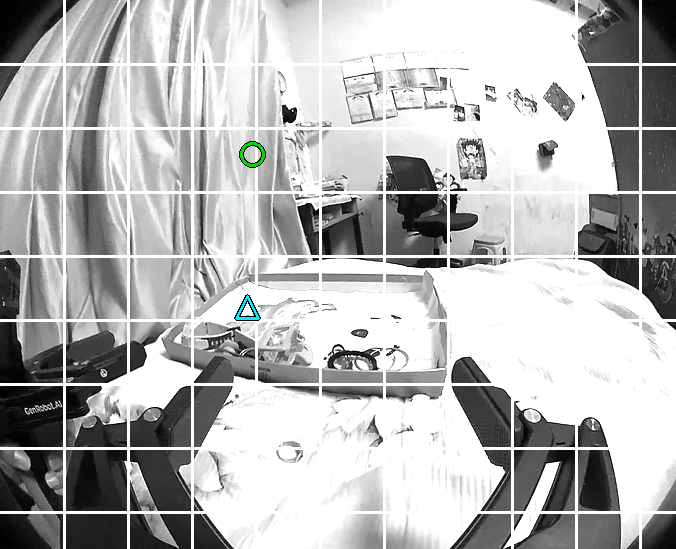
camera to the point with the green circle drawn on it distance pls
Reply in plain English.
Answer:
It's roughly 1.114m from the lens.
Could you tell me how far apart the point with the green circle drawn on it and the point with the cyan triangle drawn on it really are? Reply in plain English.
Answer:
It's about 1.000m.
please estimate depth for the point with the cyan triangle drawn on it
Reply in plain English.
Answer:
It's about 0.431m away.
